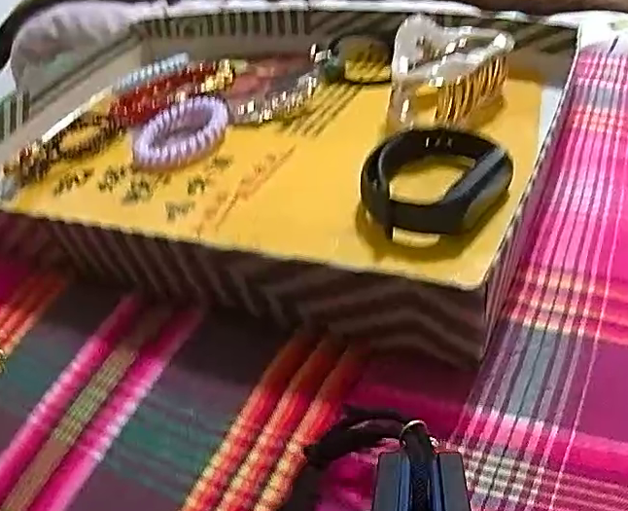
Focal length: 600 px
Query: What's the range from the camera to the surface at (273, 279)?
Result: 184 mm
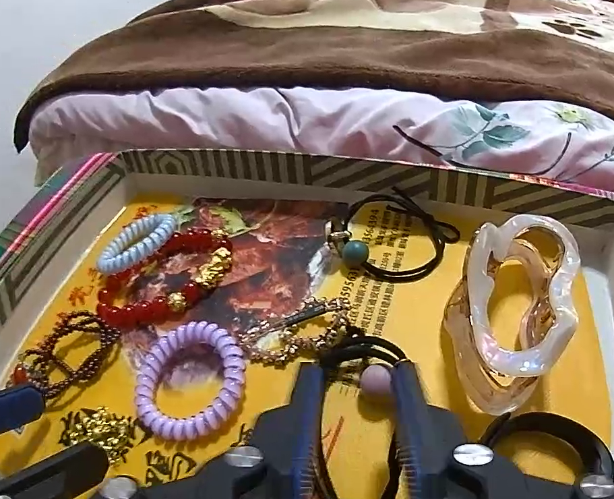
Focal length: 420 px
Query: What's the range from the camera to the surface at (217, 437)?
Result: 151 mm
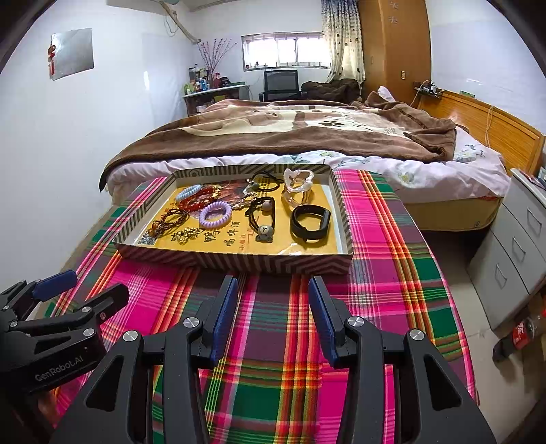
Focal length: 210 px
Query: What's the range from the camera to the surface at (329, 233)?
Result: 276 mm
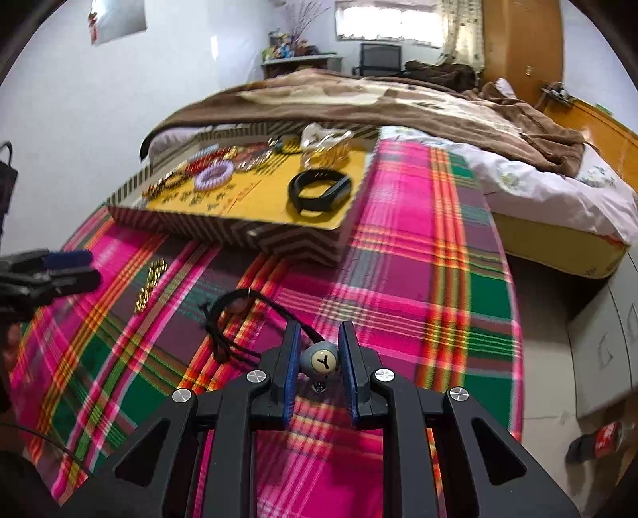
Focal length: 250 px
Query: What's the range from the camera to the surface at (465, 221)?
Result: 199 mm
